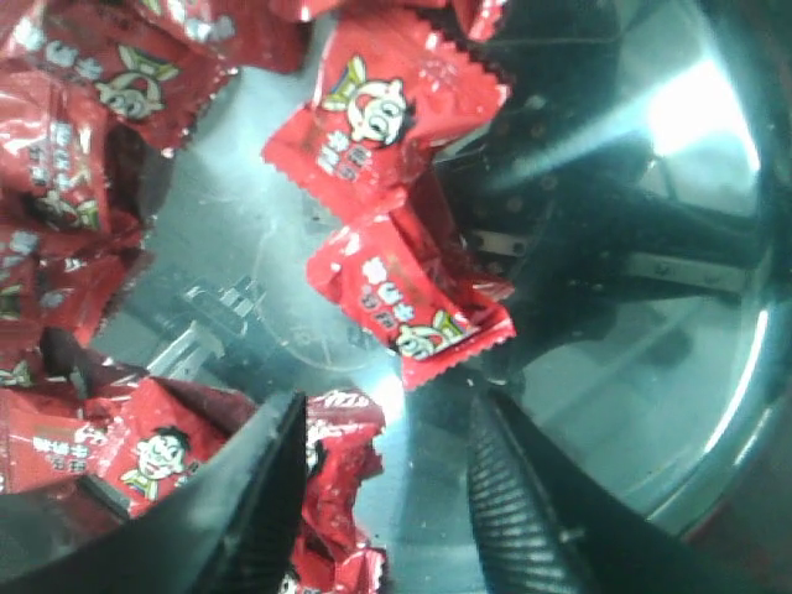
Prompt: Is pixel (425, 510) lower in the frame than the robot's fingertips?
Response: yes

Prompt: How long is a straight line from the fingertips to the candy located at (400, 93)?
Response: approx 64 millimetres

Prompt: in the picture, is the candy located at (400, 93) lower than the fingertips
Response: no

